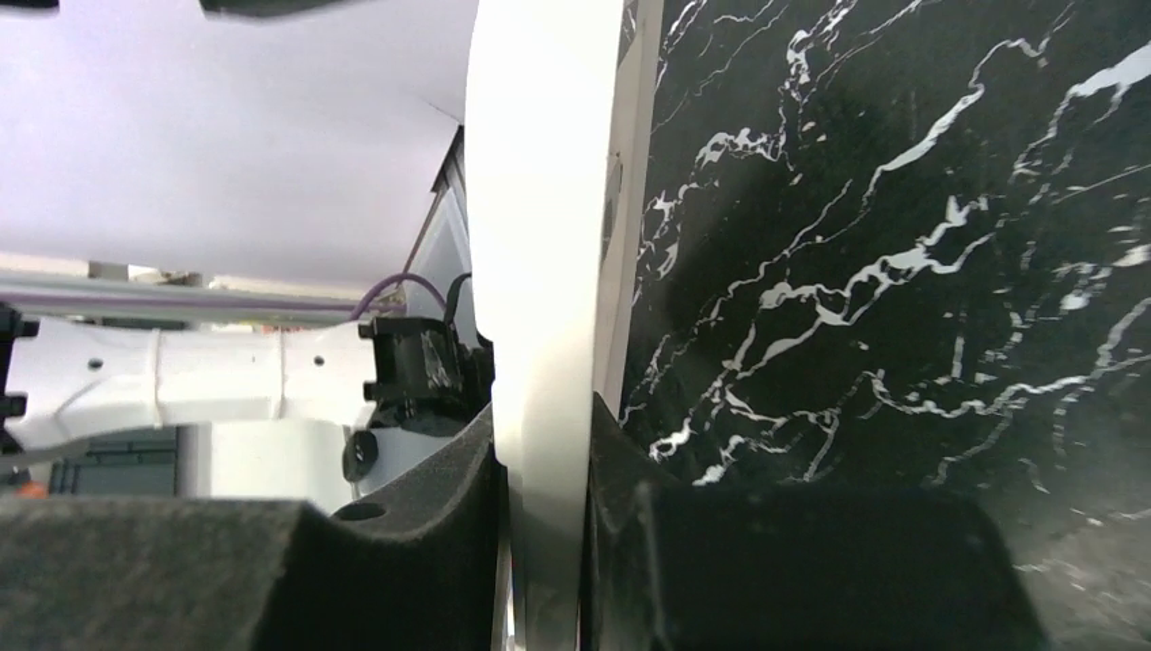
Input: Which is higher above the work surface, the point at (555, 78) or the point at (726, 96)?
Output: the point at (555, 78)
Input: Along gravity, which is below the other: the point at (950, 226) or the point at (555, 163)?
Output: the point at (950, 226)
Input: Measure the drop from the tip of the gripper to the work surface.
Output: around 7.7 in
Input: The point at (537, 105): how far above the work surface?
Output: around 9.6 in
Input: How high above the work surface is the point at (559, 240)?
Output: around 9.3 in
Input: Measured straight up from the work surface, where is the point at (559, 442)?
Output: around 8.9 in
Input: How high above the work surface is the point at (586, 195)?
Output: around 9.3 in
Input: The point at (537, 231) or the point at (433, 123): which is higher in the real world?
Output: the point at (537, 231)
